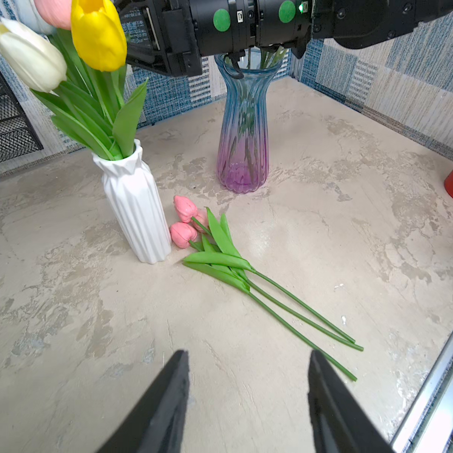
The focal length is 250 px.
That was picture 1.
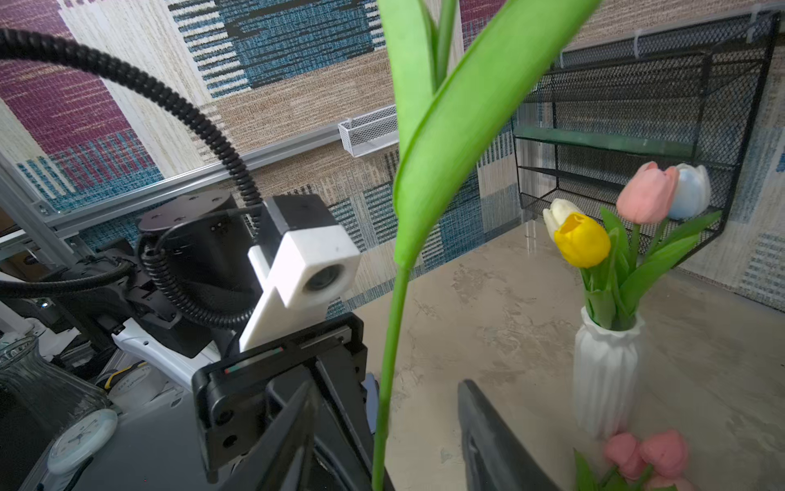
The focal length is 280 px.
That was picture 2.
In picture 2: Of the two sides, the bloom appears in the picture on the right.
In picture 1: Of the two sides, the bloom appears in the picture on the left.
